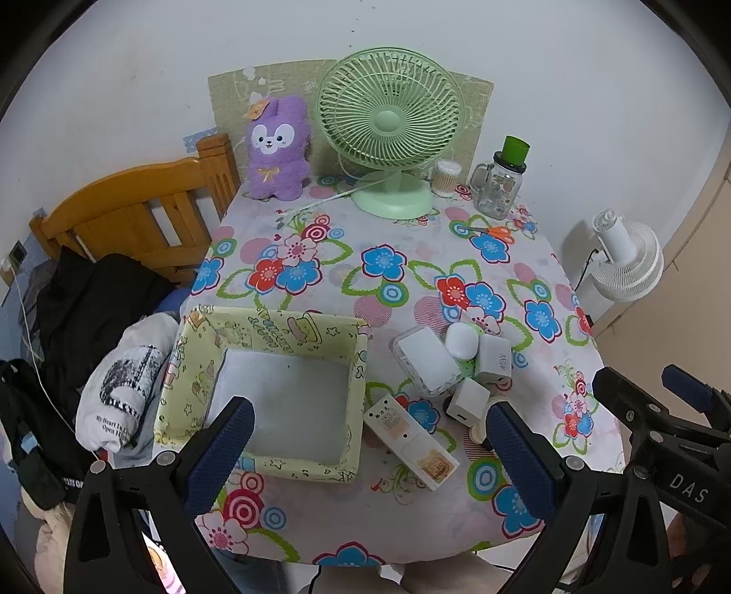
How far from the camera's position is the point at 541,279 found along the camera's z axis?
465 millimetres

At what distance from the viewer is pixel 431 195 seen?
1.835 feet

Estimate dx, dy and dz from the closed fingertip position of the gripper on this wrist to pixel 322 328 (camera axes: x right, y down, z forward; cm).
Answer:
(-4.7, -2.4, 15.9)

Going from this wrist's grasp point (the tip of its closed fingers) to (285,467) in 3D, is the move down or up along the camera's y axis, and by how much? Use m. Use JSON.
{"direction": "down", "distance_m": 0.085}

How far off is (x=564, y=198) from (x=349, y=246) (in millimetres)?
686

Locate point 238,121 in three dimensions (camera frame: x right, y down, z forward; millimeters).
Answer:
(-284, -432, 454)

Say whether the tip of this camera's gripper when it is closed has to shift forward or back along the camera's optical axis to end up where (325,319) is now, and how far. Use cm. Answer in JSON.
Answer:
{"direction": "forward", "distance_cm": 15.0}

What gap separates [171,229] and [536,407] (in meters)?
0.968

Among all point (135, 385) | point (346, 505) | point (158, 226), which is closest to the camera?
point (346, 505)

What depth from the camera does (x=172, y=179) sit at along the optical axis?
49.7 centimetres

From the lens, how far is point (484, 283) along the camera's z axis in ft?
1.463

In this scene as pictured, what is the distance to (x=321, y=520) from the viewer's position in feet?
0.819

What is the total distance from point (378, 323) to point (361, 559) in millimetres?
307

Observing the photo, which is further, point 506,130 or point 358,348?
point 506,130

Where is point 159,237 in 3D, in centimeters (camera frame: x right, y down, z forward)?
(-64.0, -24.9, 66.1)

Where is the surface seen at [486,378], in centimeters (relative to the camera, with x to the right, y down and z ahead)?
(15.2, 7.6, 33.3)

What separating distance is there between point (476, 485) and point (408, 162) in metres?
0.474

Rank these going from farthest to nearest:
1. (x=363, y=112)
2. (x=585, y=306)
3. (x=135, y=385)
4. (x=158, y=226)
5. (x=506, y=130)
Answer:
(x=585, y=306)
(x=158, y=226)
(x=506, y=130)
(x=135, y=385)
(x=363, y=112)

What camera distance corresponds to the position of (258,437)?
291mm

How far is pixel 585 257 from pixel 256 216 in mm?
1133

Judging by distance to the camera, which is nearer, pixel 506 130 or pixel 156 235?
pixel 506 130

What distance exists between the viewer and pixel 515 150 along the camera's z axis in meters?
0.415

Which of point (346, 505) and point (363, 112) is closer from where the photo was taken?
point (346, 505)

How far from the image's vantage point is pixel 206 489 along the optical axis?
0.066m

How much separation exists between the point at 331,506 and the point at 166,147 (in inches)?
31.57

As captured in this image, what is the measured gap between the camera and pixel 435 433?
31.3 centimetres

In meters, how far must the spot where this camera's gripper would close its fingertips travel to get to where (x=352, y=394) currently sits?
0.116
